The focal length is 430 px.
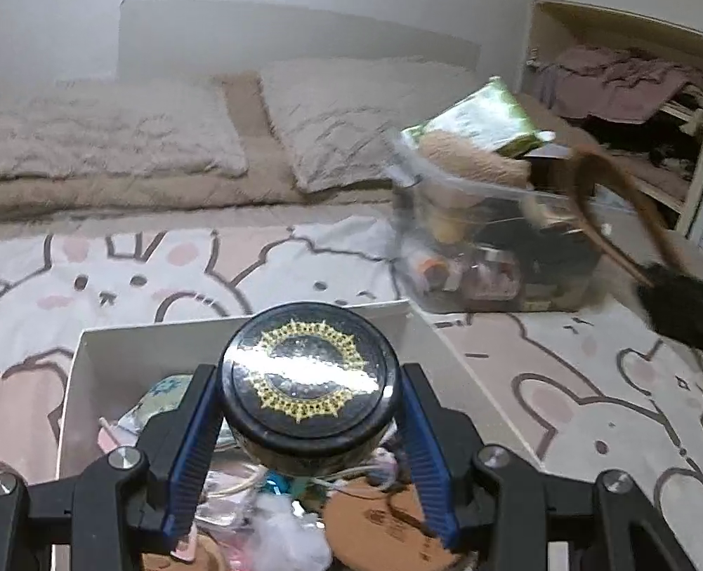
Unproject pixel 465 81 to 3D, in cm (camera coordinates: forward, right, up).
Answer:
(115.5, 35.5, 60.0)

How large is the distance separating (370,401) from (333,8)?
1273mm

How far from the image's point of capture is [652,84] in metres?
1.004

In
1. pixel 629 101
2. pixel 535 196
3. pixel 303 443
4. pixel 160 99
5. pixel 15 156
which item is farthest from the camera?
pixel 629 101

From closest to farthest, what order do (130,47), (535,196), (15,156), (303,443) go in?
(303,443)
(535,196)
(15,156)
(130,47)

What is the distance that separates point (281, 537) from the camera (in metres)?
0.238

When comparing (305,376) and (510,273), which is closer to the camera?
(305,376)

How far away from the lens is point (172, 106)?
81.4cm

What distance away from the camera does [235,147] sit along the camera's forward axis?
81.2 cm

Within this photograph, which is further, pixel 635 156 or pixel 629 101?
pixel 635 156

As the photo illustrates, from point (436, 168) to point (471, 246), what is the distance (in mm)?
132

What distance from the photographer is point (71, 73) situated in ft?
2.834

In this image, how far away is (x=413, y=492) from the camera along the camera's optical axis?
285 mm

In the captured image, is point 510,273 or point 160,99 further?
point 160,99

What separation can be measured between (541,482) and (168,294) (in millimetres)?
541

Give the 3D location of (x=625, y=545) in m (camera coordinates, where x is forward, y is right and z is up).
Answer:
(0.053, 0.049, -0.045)

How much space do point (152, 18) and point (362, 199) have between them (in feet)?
2.425

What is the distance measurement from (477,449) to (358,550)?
0.199 metres

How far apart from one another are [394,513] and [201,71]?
3.709 ft

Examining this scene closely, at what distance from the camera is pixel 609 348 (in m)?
0.591

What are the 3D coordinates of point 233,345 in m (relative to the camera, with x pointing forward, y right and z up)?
(0.113, -0.032, -0.016)

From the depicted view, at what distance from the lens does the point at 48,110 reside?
650 millimetres

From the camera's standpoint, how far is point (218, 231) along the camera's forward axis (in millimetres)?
685
